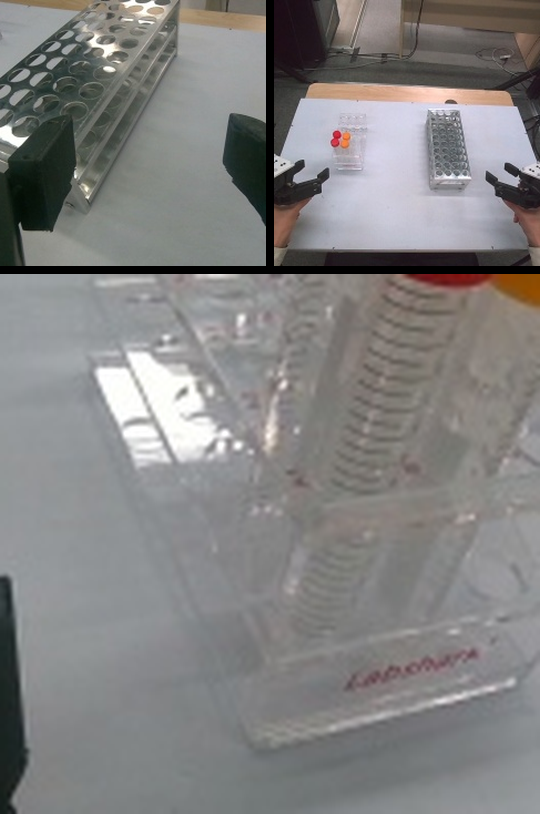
| distance camera to the spot at (353,460) | 16.4 cm |
| the spot at (517,578) z-depth | 19.7 cm |
| lens-to-spot at (91,697) distance | 21.1 cm |
